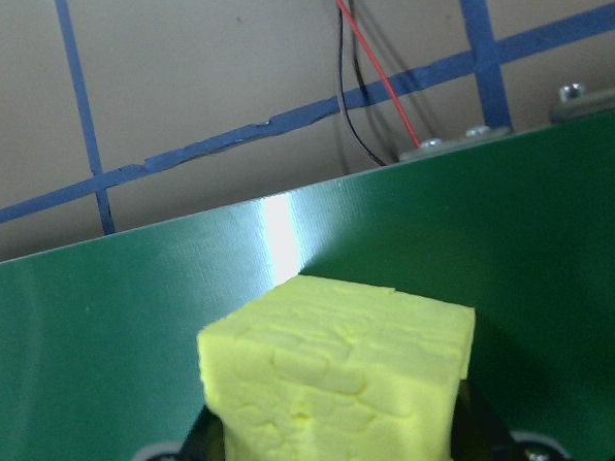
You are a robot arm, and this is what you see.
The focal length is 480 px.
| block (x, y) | x=336, y=381 |
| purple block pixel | not found |
